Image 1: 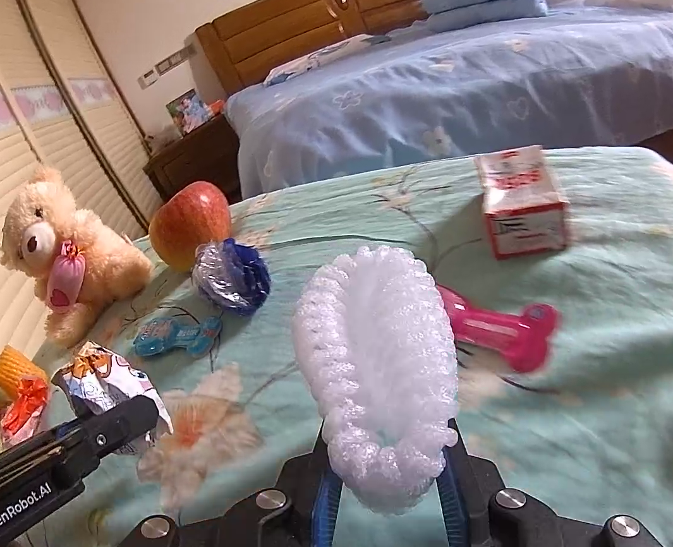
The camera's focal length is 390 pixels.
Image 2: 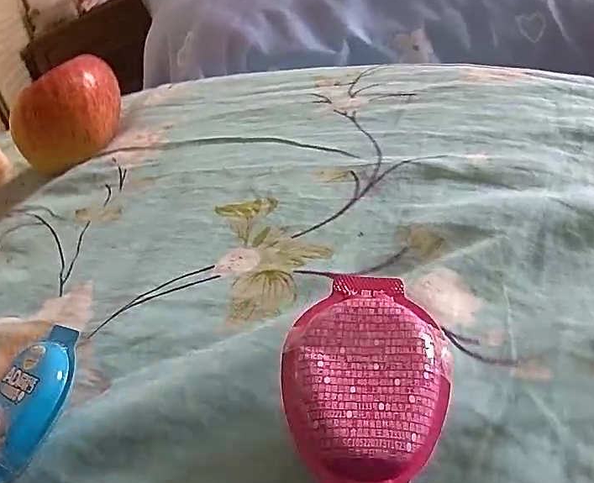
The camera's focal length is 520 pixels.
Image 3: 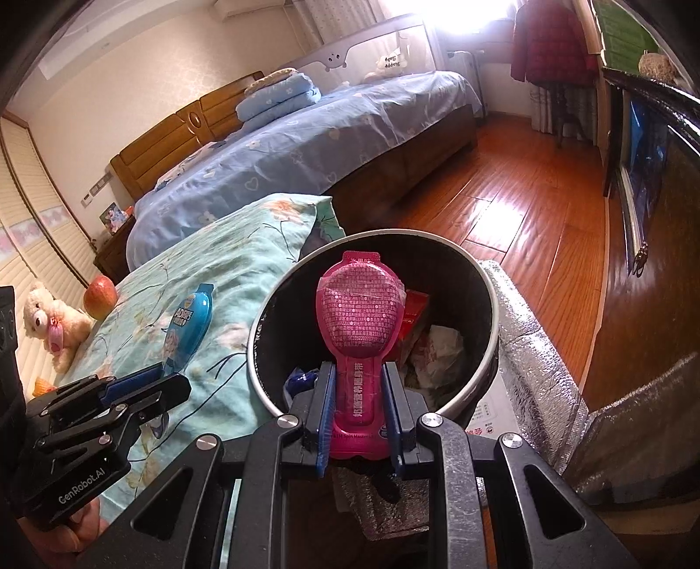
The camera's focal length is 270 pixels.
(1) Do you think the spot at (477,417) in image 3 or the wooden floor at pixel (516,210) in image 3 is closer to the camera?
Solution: the spot at (477,417) in image 3
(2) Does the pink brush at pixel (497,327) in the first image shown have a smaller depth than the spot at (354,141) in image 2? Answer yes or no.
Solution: yes
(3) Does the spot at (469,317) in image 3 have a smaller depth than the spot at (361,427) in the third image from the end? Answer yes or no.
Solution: no
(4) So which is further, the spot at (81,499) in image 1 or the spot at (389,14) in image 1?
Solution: the spot at (389,14) in image 1
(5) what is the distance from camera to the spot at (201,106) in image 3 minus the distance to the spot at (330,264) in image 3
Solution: about 147.7 centimetres
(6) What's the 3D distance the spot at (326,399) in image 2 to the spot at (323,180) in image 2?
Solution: about 14.6 centimetres
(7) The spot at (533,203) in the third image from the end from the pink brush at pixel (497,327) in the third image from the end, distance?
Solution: about 7.6 centimetres
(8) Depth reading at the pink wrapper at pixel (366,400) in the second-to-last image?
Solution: about 11.8 centimetres
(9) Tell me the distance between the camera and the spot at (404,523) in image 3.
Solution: about 27.1 centimetres
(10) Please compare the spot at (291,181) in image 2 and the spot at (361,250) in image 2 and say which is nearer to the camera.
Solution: the spot at (361,250) in image 2
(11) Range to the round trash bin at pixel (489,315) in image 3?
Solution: about 17.4 centimetres
